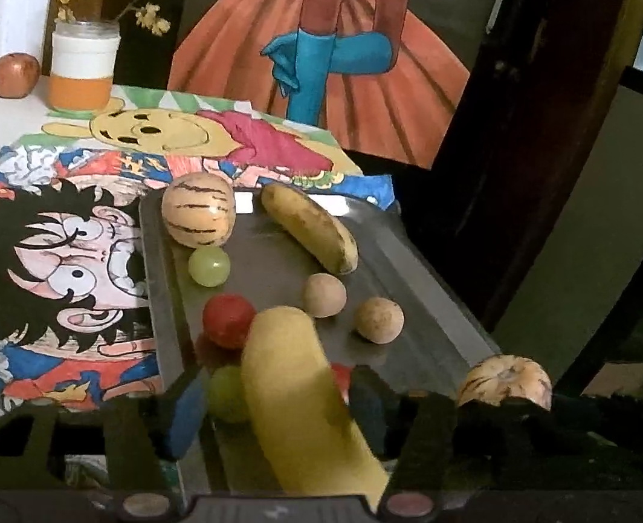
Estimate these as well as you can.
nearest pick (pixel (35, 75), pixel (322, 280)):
Pixel (322, 280).
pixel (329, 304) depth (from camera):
26.5 centimetres.
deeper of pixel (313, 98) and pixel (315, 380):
Pixel (313, 98).
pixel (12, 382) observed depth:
15.9 centimetres.
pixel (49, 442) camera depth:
6.9 centimetres.
